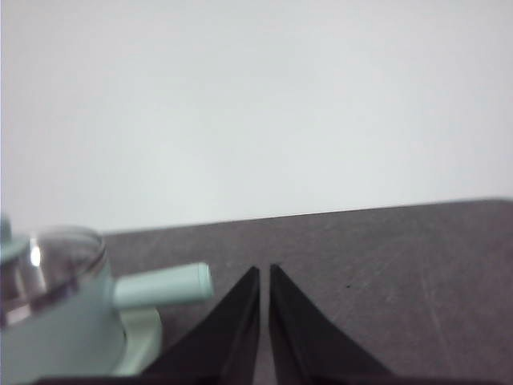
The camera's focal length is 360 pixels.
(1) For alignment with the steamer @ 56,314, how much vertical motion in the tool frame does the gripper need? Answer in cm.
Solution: down: 9.6
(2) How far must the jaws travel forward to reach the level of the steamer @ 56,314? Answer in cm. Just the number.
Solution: 9.7
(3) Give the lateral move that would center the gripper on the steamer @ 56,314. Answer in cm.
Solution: left: 14.2
